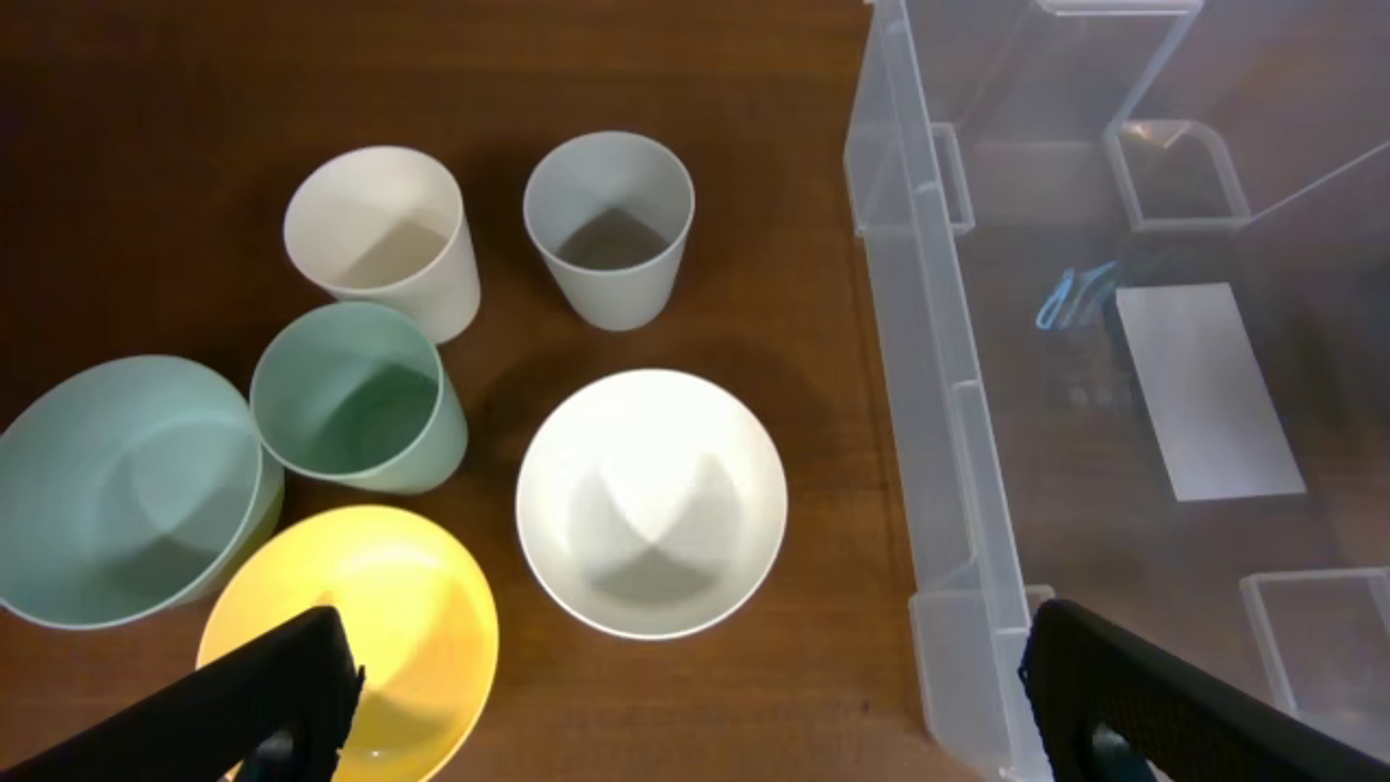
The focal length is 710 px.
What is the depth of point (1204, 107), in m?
0.431
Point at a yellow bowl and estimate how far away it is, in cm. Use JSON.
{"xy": [363, 557], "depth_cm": 33.2}
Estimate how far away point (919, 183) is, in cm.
27.3
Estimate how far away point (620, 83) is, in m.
0.451
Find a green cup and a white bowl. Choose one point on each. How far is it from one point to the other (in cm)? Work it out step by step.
Green cup: at (142, 478), depth ~ 34.7 cm
White bowl: at (654, 481), depth ~ 36.1 cm
Gap across the image ~ 25.4 cm
Depth gap = 36.1 - 34.7 = 1.4 cm
Distance = sqrt(gap across the image**2 + depth gap**2) = sqrt(25.4**2 + 1.4**2) = 25.4 cm
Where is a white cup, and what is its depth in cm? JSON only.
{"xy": [378, 242], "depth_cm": 36.4}
